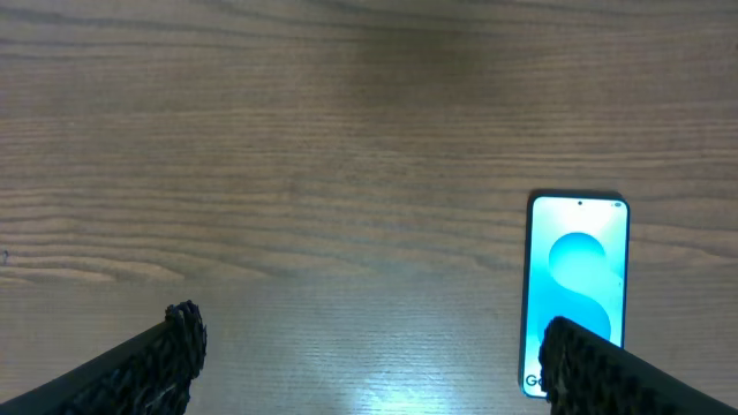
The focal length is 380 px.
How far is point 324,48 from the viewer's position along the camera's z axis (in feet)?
1.028

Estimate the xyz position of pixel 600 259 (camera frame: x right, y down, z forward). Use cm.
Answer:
(17.7, 4.0, 28.7)

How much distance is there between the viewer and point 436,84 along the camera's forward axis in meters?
0.308

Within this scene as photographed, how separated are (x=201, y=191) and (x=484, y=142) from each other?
240 mm

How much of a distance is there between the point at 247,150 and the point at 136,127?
10.1 centimetres

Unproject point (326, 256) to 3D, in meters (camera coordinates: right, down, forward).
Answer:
(-0.037, 0.040, 0.309)

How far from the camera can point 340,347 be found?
0.307 m

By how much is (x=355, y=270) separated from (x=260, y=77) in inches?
7.11

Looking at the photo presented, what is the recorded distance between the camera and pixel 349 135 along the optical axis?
31.0cm

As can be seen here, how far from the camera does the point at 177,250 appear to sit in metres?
0.316

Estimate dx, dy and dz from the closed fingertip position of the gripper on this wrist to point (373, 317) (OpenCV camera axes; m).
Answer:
(0.002, 0.056, 0.211)

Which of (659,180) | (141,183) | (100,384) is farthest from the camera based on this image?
(141,183)

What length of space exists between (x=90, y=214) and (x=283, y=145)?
0.588 feet

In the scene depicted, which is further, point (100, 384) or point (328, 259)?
point (328, 259)

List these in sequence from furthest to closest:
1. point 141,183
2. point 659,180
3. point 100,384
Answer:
1. point 141,183
2. point 659,180
3. point 100,384

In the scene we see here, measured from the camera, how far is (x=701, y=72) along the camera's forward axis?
0.971ft

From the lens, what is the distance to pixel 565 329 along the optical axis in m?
0.090

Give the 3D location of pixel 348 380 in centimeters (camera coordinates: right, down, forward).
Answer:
(-1.9, 14.2, 30.6)

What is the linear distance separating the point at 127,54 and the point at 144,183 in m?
0.114

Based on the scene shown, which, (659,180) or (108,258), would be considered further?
(108,258)

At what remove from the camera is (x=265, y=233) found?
312mm

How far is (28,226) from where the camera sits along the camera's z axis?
12.76 inches

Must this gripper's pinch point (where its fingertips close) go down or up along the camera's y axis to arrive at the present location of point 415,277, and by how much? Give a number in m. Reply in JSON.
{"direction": "down", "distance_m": 0.022}

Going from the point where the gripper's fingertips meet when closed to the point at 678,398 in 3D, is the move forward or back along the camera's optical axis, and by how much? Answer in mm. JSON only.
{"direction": "back", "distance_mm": 35}

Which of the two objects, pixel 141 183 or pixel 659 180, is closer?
pixel 659 180

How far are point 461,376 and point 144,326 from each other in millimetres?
269

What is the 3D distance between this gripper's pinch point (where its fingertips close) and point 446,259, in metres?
0.218
